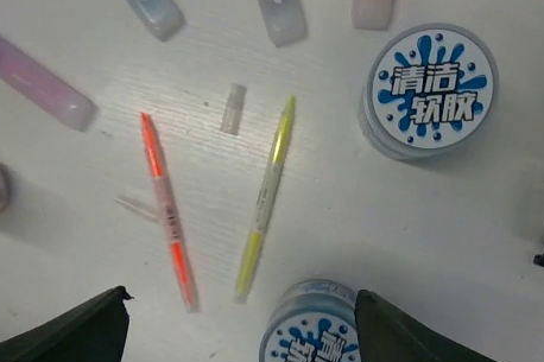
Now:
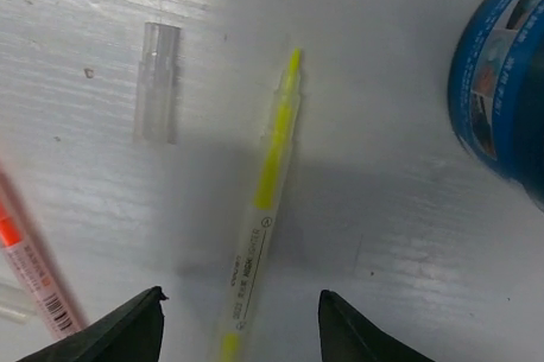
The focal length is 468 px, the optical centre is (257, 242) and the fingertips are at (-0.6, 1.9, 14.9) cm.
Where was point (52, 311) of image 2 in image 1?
[168, 213]
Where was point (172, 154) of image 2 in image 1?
[236, 138]
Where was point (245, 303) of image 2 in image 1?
[262, 213]
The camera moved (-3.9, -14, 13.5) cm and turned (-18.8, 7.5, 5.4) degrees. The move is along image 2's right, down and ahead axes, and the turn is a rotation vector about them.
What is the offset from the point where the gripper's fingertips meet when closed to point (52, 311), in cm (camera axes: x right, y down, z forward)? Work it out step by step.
In image 1: (168, 213)
Lens distortion: small
Corrected for the turn = (168, 213) rotated by (18.8, -7.5, -5.4) degrees = (82, 58)
Disparity in y = 58 - 311 = -253 px
Pixels from centre = 58 - 242 = -184 px
Depth = (focal length * move down - pixels from centre * move ahead) / disparity = (468 * (-14) - (-184) * 13.5) / (-253) = (-6552 - (-2484)) / (-253) = -4068 / (-253) = 16.1 cm
Right of the camera = (x - centre x) * depth / focal length = (52 - 257) * 16.1 / 468 = -7.1 cm
Down from the camera = (y - centre y) * depth / focal length = (311 - 242) * 16.1 / 468 = 2.4 cm
From the fingertips = (right, down, depth) - fingertips = (-7.1, 2.4, 16.1) - (-0.6, 1.9, 14.9) = (-6.5, 0.5, 1.2) cm
Is that point where the fingertips would close? no
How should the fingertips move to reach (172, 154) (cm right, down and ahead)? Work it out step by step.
In image 1: (236, 138)
Lens distortion: small
Corrected for the turn = (236, 138) rotated by (18.8, -7.5, -5.4) degrees = (146, -40)
Disparity in y = -40 - 154 = -194 px
Pixels from centre = -40 - 242 = -282 px
Depth = (focal length * move down - pixels from centre * move ahead) / disparity = (468 * (-14) - (-282) * 13.5) / (-194) = (-6552 - (-3807)) / (-194) = -2745 / (-194) = 14.1 cm
Right of the camera = (x - centre x) * depth / focal length = (172 - 257) * 14.1 / 468 = -2.6 cm
Down from the camera = (y - centre y) * depth / focal length = (154 - 242) * 14.1 / 468 = -2.7 cm
From the fingertips = (right, down, depth) - fingertips = (-2.6, -2.7, 14.1) - (-0.6, 1.9, 14.9) = (-2.0, -4.6, -0.8) cm
Is that point where the fingertips would close? no
